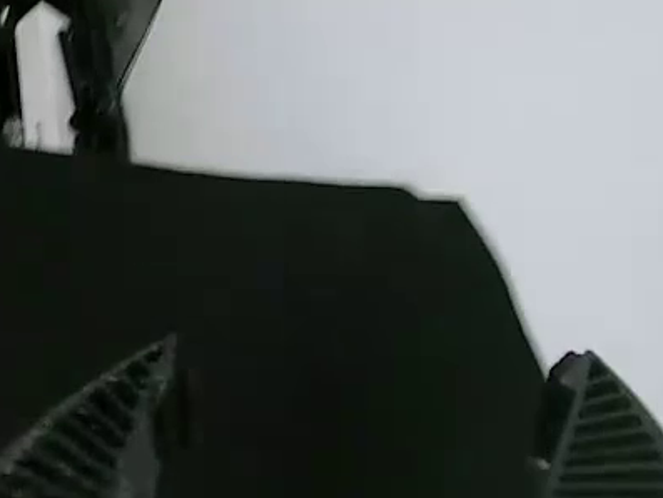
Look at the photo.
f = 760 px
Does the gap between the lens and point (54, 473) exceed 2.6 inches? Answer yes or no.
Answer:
yes
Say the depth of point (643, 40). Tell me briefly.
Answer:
Roughly 10.9 inches from the viewpoint.
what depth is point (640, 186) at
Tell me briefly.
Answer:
Maybe 10.7 inches.
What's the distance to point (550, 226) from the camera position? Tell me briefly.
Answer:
Somewhere near 11.8 inches.
